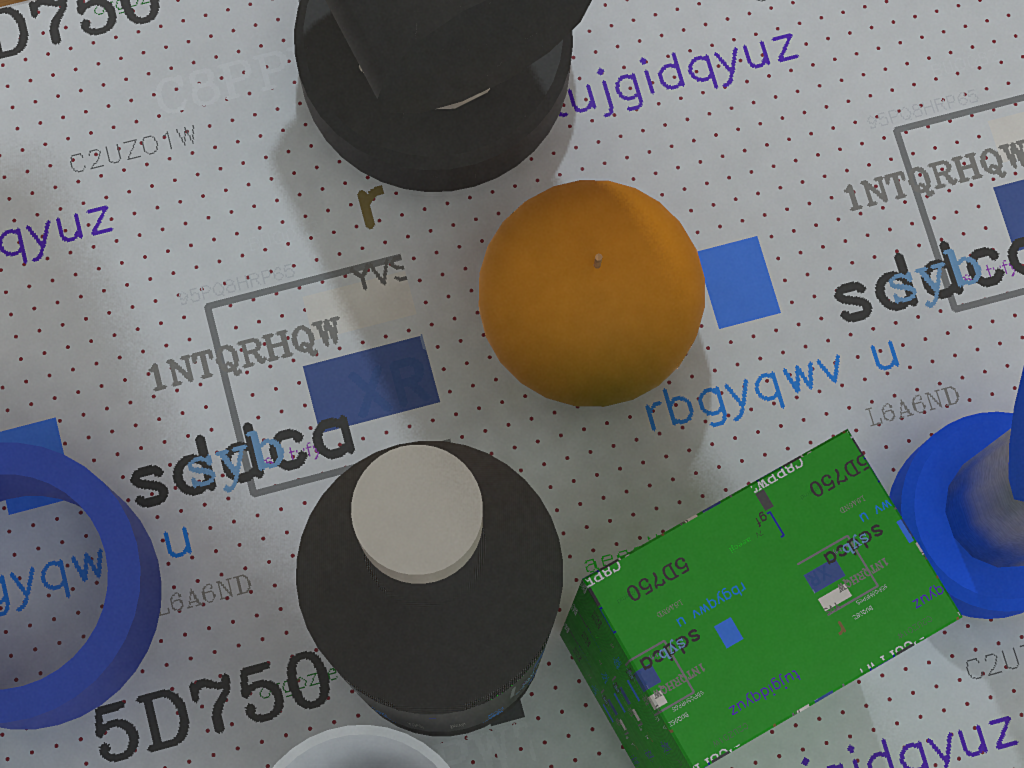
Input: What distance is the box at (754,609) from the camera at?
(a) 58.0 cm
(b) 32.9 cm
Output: a
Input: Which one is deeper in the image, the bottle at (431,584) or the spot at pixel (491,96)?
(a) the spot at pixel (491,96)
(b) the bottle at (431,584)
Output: a
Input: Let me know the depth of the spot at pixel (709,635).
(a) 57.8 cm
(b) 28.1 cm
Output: a
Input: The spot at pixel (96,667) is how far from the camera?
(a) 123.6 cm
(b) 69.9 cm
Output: b
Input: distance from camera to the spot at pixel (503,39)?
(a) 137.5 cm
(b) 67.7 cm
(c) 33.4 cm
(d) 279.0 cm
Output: b
